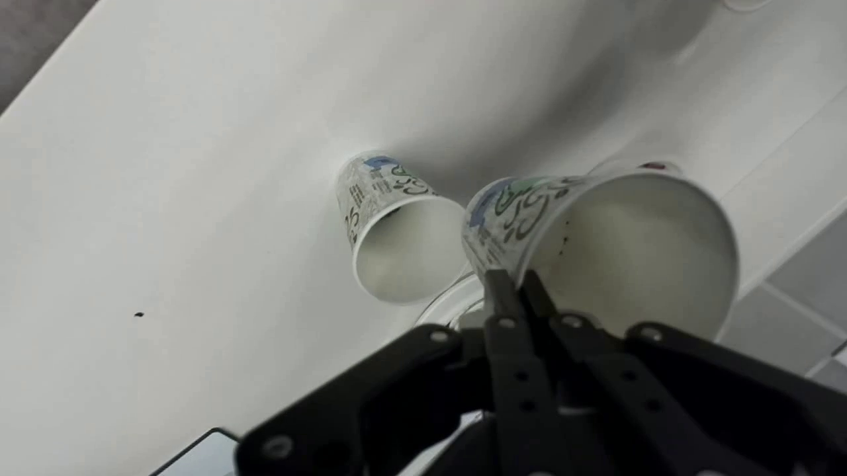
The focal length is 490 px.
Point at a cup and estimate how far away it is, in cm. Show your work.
Pixel: (419, 262)
Edges: (389, 156), (421, 300)
Span in the image = sqrt((421 - 389)^2 + (300 - 156)^2) = 148 px
True span ≈ 11.9 cm
Depth = focal length * true span / span in the image = 490 * 11.9 / 148 = 39.4 cm
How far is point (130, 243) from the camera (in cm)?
36.4
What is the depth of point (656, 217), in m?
0.204
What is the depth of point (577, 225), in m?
0.251
